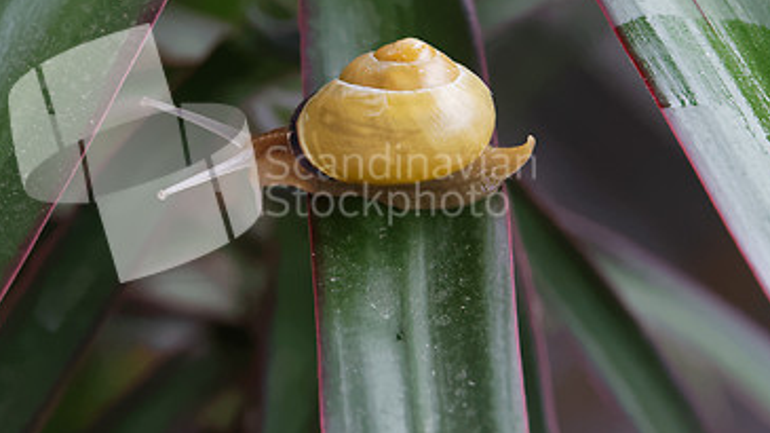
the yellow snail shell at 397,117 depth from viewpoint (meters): 0.109
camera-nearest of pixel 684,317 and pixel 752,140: pixel 752,140
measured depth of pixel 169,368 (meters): 0.127
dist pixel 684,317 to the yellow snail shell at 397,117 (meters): 0.047
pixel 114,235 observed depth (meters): 0.118
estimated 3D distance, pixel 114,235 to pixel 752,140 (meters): 0.065
